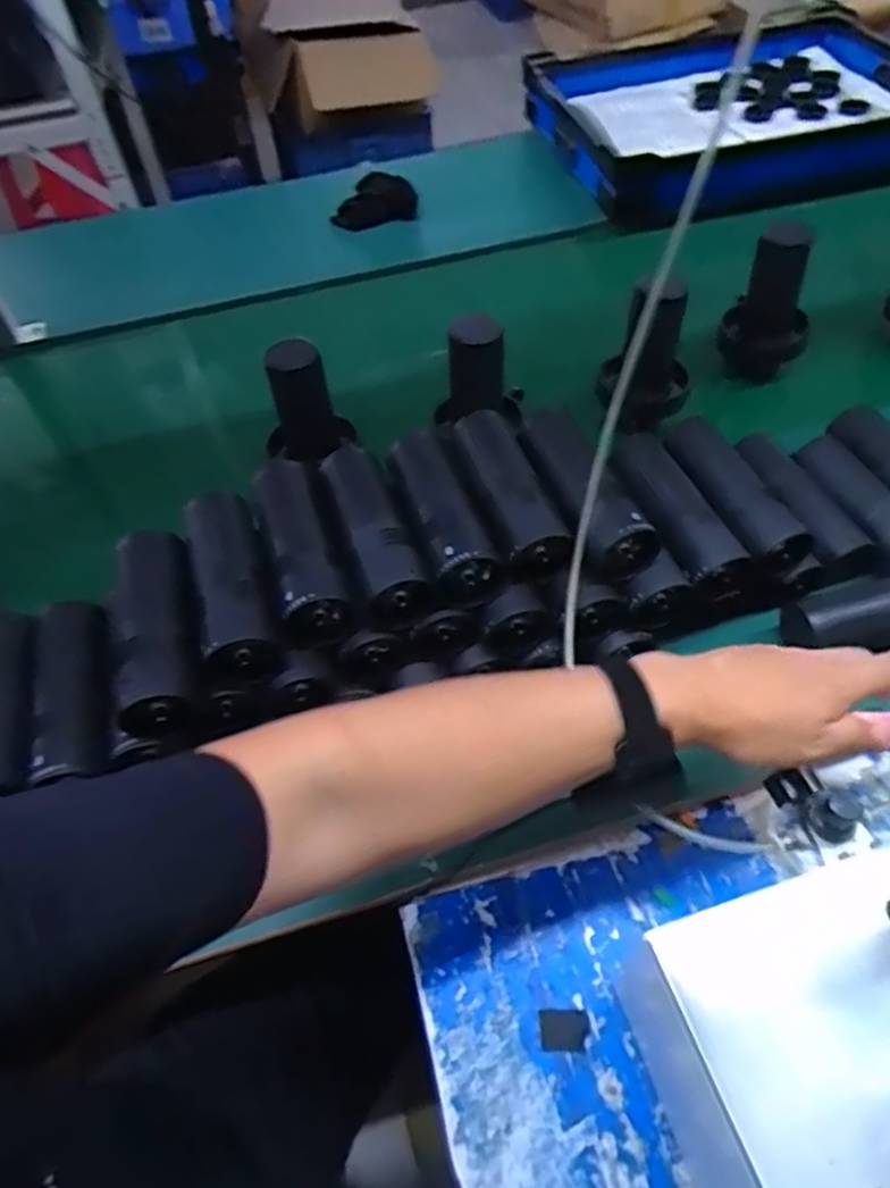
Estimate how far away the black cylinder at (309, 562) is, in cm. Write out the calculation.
Edges: (271, 459), (329, 642)
Physical size ~ 15.3 cm
Size in pixels = sqrt((329 - 271)**2 + (642 - 459)**2) = 192 px
Focal length ~ 740 px
Distance = focal length * physical size / size in pixels = 740 * 15.3 / 192 = 59.0 cm
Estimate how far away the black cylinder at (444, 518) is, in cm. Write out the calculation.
Edges: (412, 433), (480, 601)
Physical size ~ 14.8 cm
Size in pixels = sqrt((480 - 412)**2 + (601 - 433)**2) = 181 px
Distance = focal length * physical size / size in pixels = 740 * 14.8 / 181 = 60.5 cm
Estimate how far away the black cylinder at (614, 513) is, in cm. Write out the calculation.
Edges: (525, 420), (640, 570)
Physical size ~ 15.2 cm
Size in pixels = sqrt((640 - 525)**2 + (570 - 420)**2) = 189 px
Distance = focal length * physical size / size in pixels = 740 * 15.2 / 189 = 59.5 cm
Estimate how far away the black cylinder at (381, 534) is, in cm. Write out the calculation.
Edges: (346, 444), (406, 620)
Physical size ~ 15.0 cm
Size in pixels = sqrt((406 - 346)**2 + (620 - 444)**2) = 186 px
Distance = focal length * physical size / size in pixels = 740 * 15.0 / 186 = 59.7 cm
